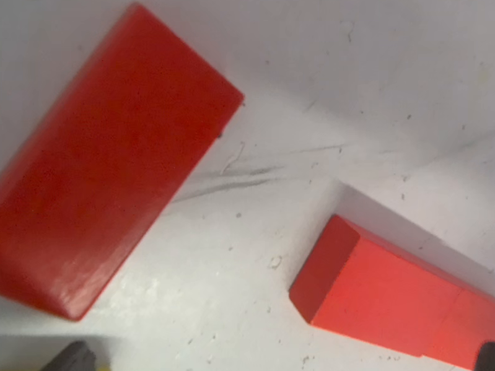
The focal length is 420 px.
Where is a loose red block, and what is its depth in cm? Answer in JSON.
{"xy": [98, 163], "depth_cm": 8.5}
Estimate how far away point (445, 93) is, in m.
0.14
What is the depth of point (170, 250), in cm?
11.3
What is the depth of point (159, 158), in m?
0.09
